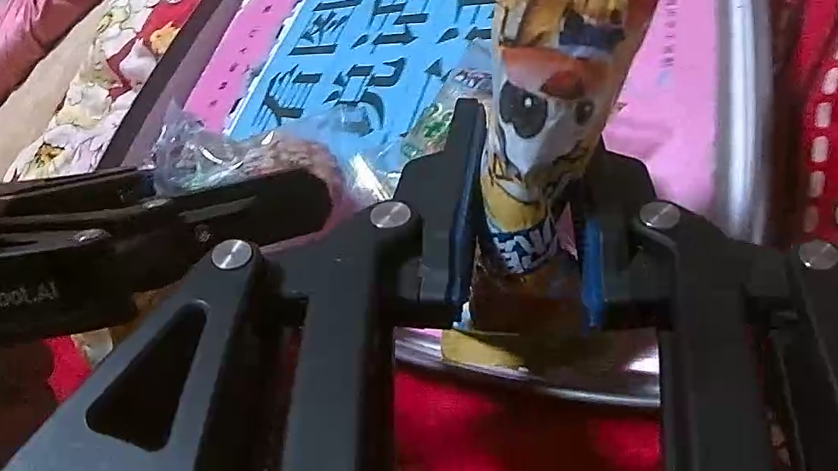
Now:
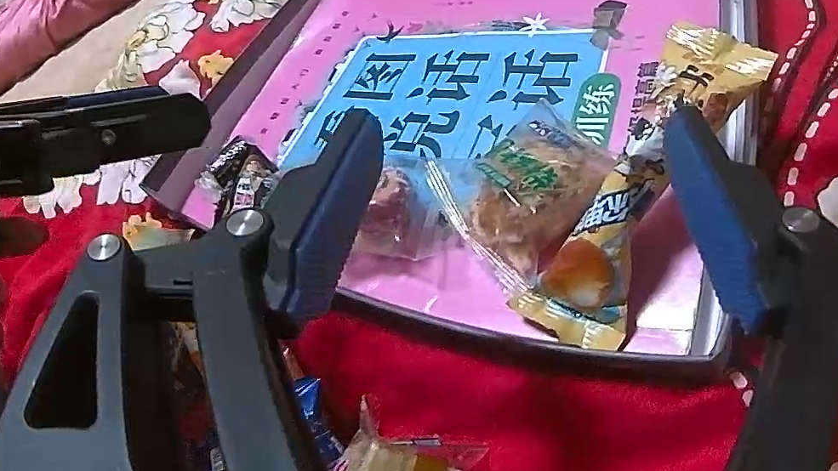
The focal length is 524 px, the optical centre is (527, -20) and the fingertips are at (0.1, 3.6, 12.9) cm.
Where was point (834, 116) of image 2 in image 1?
out of view
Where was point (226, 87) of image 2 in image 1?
[173, 61]
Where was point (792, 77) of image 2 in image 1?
out of view
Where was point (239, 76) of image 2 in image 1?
[186, 47]
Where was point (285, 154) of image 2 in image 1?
[231, 127]
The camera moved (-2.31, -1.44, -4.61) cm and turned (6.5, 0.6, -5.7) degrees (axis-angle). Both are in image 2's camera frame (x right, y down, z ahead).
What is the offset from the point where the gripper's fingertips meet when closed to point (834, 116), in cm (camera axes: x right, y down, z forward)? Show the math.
Match in image 1: out of view, so can't triangulate
Depth by eye ≈ 16.3 cm
Right of the camera ≈ 11.2 cm
Down from the camera ≈ 5.0 cm
Offset = (right, down, depth) − fingertips = (11.2, 5.0, 16.3) − (0.1, 3.6, 12.9) = (11.1, 1.4, 3.4) cm
If I closed now, would that point be between the fingertips? no
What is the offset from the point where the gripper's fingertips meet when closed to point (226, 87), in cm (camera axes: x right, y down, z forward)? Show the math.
Match in image 1: (173, 61)
Lens distortion: too large to triangulate
Depth by eye ≈ 29.4 cm
Right of the camera ≈ -19.5 cm
Down from the camera ≈ 7.0 cm
Offset = (right, down, depth) − fingertips = (-19.5, 7.0, 29.4) − (0.1, 3.6, 12.9) = (-19.6, 3.4, 16.5) cm
If I closed now, would that point be between the fingertips? no
